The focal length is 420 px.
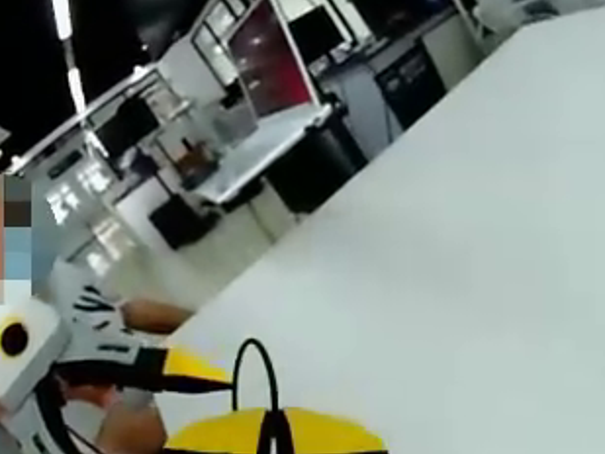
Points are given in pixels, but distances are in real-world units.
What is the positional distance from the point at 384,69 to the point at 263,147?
1.41 metres

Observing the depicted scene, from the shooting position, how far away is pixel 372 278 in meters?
0.41

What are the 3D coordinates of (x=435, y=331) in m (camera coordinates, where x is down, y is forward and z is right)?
(0.082, 0.303, 0.103)

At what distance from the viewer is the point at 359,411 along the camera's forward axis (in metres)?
0.28

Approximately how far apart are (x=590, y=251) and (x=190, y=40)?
4.71m

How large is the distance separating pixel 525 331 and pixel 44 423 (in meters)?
0.32

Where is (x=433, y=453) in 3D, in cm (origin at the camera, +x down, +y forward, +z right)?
(13.8, 21.7, 8.1)

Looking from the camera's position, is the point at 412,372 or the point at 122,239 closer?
the point at 412,372

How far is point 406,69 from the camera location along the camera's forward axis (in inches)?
77.21

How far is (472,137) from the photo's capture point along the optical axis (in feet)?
1.75

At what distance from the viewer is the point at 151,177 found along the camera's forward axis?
124.16 inches

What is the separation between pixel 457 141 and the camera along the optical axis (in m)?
0.56

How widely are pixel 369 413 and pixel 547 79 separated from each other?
1.832 ft

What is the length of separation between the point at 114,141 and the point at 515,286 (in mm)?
3147

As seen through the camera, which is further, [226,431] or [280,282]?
[280,282]

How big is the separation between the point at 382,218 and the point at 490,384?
0.954 feet

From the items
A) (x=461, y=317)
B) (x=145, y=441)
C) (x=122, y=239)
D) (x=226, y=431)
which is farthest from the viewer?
(x=122, y=239)

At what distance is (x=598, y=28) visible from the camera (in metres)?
0.56

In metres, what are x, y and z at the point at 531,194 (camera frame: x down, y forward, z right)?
(-0.028, 0.359, 0.224)

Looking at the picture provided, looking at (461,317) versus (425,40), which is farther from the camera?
(425,40)

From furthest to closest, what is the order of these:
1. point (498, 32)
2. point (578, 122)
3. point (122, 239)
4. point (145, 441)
point (122, 239) → point (498, 32) → point (145, 441) → point (578, 122)

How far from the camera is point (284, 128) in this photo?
2.406ft

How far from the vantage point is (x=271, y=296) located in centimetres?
49.9
